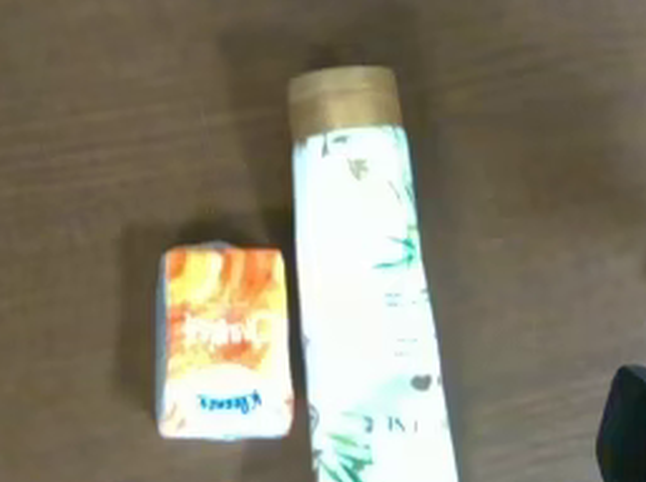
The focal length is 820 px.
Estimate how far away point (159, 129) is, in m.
0.387
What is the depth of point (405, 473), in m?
0.312
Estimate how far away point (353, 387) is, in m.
0.323
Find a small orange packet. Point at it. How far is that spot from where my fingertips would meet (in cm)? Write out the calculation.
Where the fingertips would meet: at (195, 419), depth ≈ 9.5 cm
Small orange packet: at (227, 395), depth ≈ 33.3 cm
Forward = object depth - fingertip depth = 33.3 - 9.5 = 23.8 cm
Right of the fingertips ≈ 1.1 cm
Down from the fingertips ≈ 7.5 cm
Distance = sqrt(forward^2 + right^2 + down^2) = sqrt(23.8^2 + 1.1^2 + 7.5^2) = 25.0 cm
